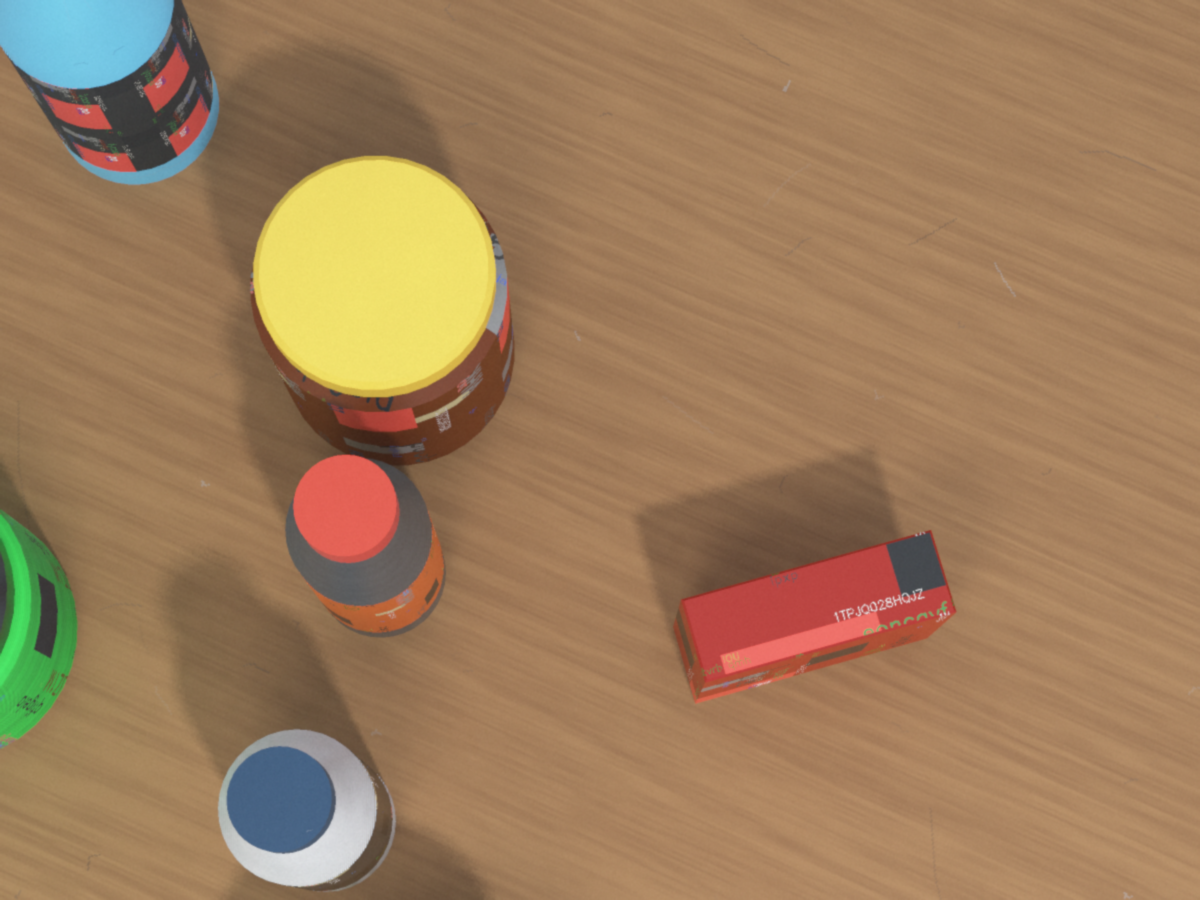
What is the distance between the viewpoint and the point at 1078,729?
0.863 meters

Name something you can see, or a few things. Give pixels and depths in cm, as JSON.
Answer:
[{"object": "box", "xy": [812, 616], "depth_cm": 79.7}]

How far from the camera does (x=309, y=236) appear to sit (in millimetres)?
775

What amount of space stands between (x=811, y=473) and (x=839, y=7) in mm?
172

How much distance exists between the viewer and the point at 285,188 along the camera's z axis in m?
0.898

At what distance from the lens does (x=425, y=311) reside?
771 millimetres

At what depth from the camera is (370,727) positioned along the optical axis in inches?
33.90

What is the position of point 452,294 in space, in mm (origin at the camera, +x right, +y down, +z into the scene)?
(-45, -48, 772)

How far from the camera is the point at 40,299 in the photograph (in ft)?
2.917

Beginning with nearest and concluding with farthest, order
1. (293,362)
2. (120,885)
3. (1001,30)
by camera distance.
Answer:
1. (293,362)
2. (120,885)
3. (1001,30)

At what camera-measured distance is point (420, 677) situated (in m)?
0.864

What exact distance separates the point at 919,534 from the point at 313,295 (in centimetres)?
20.6

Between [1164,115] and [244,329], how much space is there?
0.337 meters

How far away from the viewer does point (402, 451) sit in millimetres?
848

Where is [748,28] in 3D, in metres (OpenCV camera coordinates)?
(0.054, -0.152, 0.910)

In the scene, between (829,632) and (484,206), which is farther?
(484,206)

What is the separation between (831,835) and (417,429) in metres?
0.198
